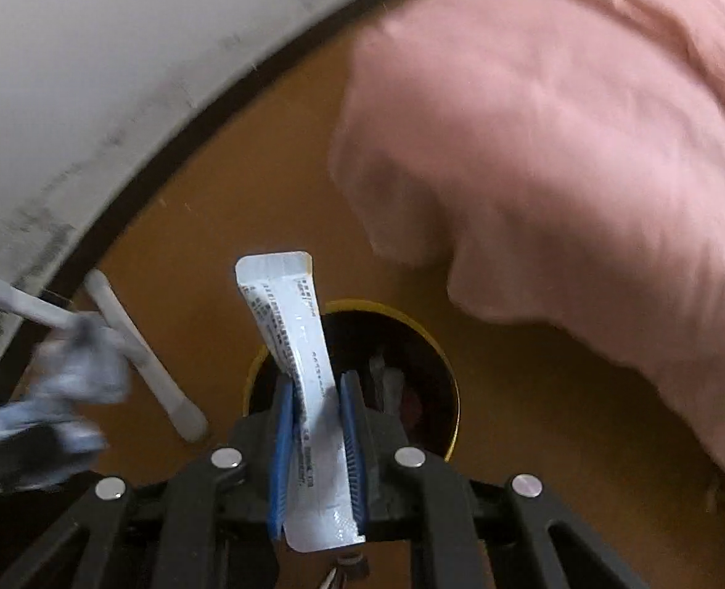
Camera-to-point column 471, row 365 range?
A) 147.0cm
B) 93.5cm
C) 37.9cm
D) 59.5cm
D
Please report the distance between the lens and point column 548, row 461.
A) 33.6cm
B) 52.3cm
B
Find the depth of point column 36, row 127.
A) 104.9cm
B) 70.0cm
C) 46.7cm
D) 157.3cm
C
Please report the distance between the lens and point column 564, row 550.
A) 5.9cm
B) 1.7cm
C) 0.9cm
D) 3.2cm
A
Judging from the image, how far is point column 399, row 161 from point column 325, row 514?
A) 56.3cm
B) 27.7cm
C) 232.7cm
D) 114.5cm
B
